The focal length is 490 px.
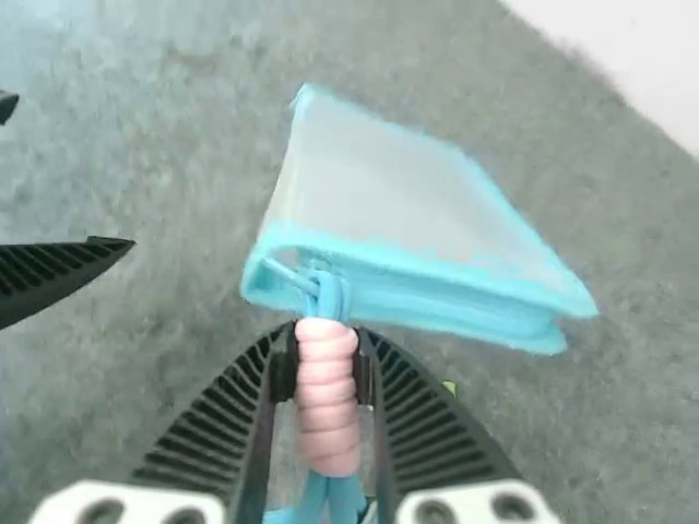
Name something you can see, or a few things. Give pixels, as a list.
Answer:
- pouch (404,209)

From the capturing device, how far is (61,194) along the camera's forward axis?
0.994 feet

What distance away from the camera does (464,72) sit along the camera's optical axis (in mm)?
388

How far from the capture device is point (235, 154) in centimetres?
33.1

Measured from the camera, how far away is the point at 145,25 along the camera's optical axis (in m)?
0.36

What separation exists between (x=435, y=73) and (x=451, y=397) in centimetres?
33.3

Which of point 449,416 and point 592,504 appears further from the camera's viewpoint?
point 592,504

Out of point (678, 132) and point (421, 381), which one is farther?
point (678, 132)

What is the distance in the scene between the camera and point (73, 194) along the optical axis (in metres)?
0.30

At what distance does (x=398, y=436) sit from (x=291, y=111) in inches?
11.82

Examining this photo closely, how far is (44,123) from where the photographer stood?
32.0 cm

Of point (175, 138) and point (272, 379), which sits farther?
point (175, 138)

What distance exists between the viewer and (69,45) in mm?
345

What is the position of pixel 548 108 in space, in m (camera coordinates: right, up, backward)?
(0.147, 0.120, -0.384)

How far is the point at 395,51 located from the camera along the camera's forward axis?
1.267 ft

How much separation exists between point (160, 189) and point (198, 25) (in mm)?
141

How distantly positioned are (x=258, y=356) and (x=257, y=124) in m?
0.26

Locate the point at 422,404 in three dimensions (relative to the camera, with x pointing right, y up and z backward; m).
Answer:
(0.013, -0.030, -0.102)
